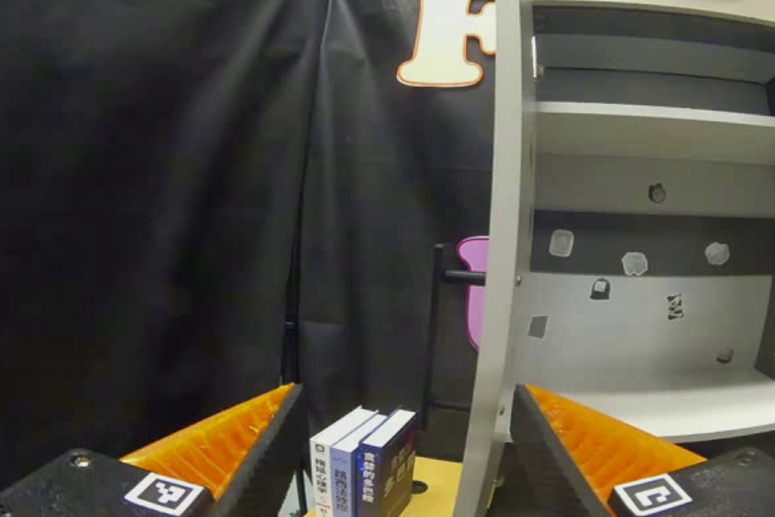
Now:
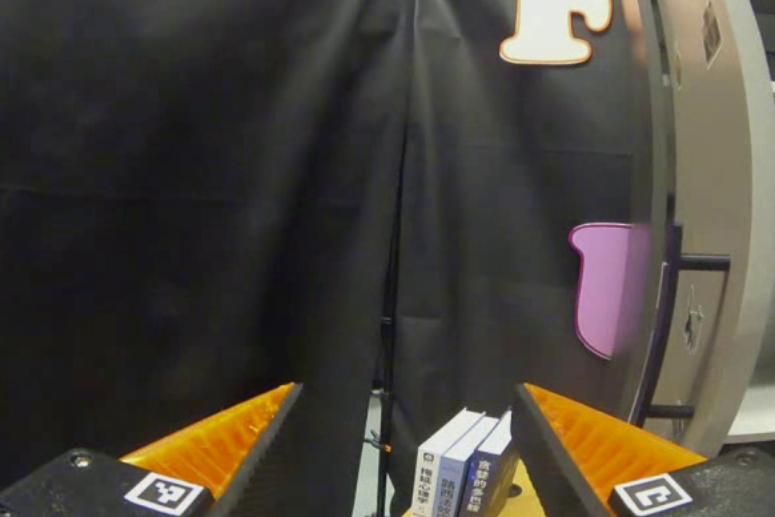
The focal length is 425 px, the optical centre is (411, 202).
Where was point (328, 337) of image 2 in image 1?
[233, 339]
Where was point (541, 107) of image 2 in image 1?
[433, 127]
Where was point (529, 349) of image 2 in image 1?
[422, 353]
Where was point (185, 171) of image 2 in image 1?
[100, 187]
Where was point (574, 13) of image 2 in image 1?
[470, 37]
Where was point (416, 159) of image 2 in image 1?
[316, 174]
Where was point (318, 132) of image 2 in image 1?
[221, 151]
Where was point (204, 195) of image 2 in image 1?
[116, 208]
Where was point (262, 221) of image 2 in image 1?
[168, 232]
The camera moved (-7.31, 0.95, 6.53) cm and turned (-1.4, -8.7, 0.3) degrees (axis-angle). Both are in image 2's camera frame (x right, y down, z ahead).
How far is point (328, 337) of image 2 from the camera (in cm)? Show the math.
Match in image 1: (233, 339)
Lens distortion: too large to triangulate
Depth: about 68.0 cm
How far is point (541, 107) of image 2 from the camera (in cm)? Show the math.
Match in image 1: (433, 127)
Lens distortion: too large to triangulate
Depth: about 75.5 cm
